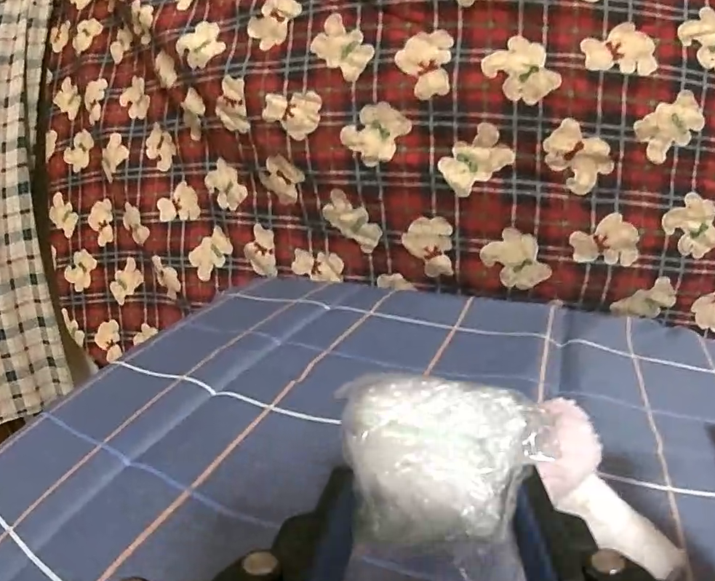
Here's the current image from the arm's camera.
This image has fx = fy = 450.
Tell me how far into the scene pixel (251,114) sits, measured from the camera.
about 19.7 in
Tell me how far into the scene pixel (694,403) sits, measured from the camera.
about 10.7 in
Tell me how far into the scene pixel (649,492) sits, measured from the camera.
about 7.6 in
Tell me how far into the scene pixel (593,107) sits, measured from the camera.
about 14.3 in
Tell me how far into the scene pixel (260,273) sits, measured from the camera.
about 24.4 in
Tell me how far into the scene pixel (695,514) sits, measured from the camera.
about 6.7 in
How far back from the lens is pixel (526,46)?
about 14.6 in
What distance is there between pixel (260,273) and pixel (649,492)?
about 21.2 in
